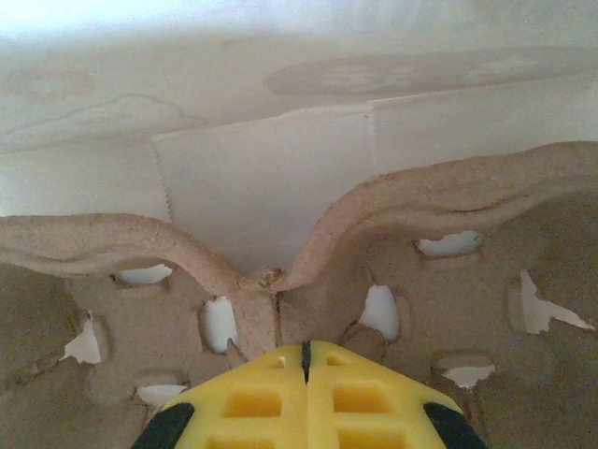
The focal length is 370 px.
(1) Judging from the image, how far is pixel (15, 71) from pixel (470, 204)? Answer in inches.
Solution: Around 5.9 in.
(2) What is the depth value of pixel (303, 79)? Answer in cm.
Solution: Around 11.8 cm.
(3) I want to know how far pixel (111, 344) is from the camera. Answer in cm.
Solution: Around 12.9 cm.
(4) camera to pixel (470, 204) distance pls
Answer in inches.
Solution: Around 3.3 in.
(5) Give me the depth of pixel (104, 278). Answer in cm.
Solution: Around 12.3 cm.
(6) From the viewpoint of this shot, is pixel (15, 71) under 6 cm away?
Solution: No.
